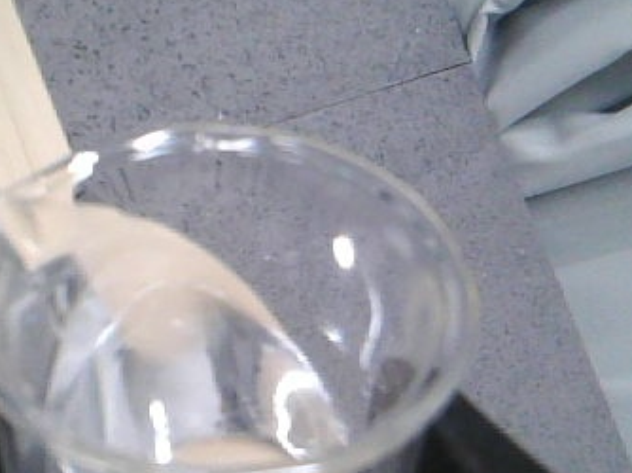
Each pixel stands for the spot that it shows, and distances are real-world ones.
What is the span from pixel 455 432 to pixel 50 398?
0.05 metres

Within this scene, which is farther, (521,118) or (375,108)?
(521,118)

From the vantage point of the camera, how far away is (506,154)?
0.54 metres

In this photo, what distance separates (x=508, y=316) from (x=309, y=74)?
0.568ft

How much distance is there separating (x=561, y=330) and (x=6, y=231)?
471 millimetres

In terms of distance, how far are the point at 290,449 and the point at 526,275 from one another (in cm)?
41.4

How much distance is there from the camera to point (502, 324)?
0.49m

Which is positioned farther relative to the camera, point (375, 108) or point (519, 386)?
point (519, 386)

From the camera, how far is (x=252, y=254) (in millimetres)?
123

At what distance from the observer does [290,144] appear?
111mm

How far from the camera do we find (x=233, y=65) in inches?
14.71

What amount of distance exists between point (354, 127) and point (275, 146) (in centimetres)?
32.2

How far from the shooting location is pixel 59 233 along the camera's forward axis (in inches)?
4.29

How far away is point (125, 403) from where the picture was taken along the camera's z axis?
0.12 meters

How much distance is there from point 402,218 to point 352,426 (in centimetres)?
3.2

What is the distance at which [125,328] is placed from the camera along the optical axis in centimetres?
12.1

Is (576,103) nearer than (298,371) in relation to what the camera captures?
No

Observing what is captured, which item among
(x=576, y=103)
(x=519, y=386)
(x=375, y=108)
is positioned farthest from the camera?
(x=576, y=103)

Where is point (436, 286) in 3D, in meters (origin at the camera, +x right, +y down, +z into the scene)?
(0.013, 0.005, 0.104)

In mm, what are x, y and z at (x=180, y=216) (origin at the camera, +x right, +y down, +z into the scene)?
(-17, -3, 118)

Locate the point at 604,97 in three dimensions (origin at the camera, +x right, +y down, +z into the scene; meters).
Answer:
(0.154, -0.076, 0.518)

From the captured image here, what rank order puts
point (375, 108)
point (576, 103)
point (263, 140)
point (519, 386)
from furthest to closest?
point (576, 103) > point (519, 386) > point (375, 108) > point (263, 140)

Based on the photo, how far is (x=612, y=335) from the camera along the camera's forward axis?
0.57m
